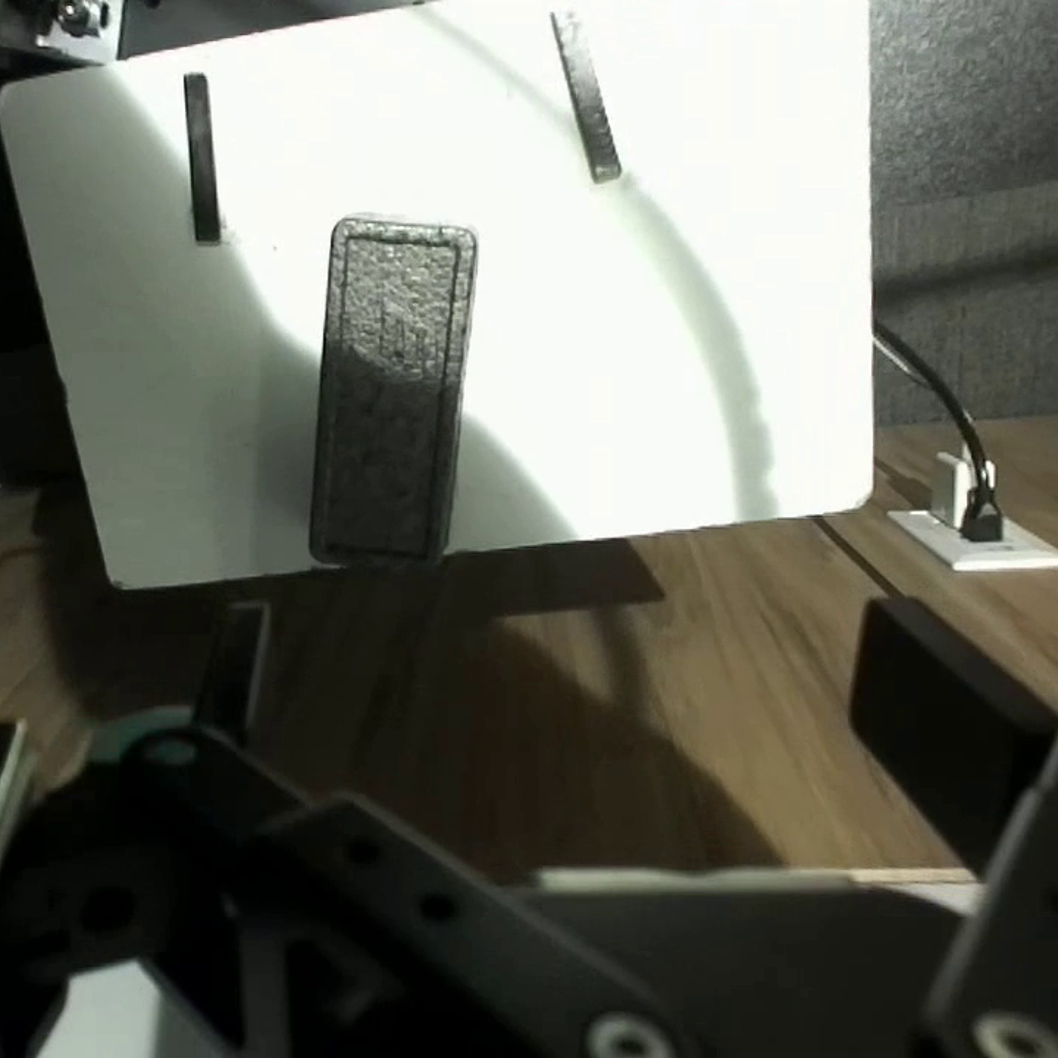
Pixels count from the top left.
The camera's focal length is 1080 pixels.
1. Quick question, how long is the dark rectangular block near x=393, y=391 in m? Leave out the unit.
0.122
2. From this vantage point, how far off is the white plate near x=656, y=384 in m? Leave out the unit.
0.391
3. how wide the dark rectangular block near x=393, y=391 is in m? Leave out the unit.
0.052
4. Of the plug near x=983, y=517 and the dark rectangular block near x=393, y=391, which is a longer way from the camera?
plug
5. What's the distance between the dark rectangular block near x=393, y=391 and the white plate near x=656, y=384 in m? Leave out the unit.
0.095
